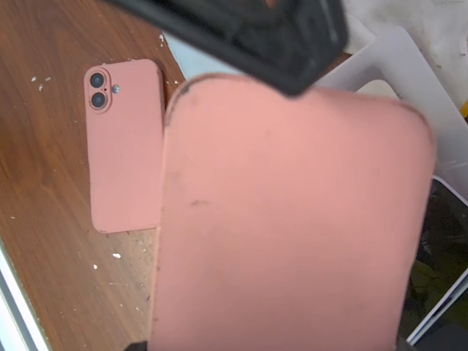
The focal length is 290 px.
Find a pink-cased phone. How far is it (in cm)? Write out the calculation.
Pixel: (124, 87)
Edge pixels: (121, 63), (132, 229)
Apparent size = √((132 - 121)² + (229 - 63)²) = 166 px
Real size ≈ 15.5 cm
Distance = focal length × real size / apparent size = 290 × 15.5 / 166 = 27.1 cm
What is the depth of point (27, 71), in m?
0.30
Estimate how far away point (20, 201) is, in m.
0.29
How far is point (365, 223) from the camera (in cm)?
8.4
